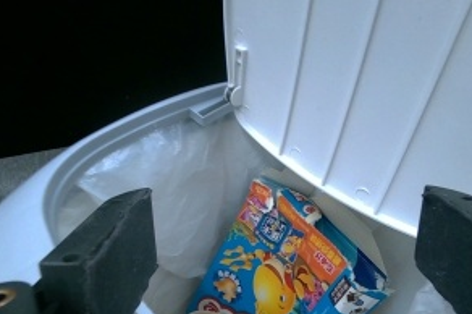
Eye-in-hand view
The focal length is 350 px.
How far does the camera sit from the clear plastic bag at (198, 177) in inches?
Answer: 9.1in
